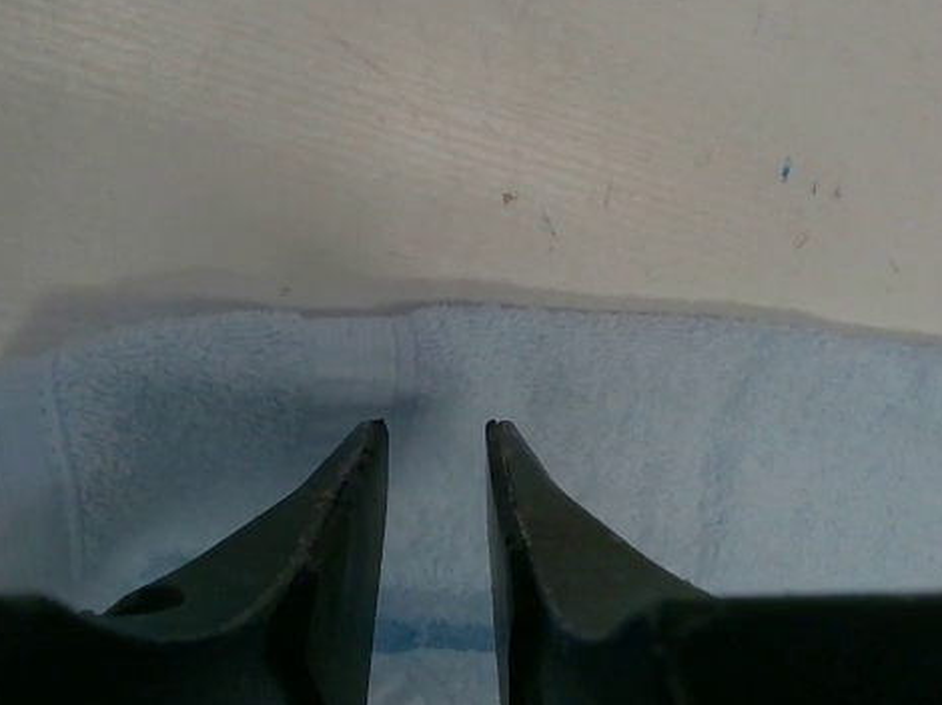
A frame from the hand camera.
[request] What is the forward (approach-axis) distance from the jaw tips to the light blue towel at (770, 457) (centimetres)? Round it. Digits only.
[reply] 3
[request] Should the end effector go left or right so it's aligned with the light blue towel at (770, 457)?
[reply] right
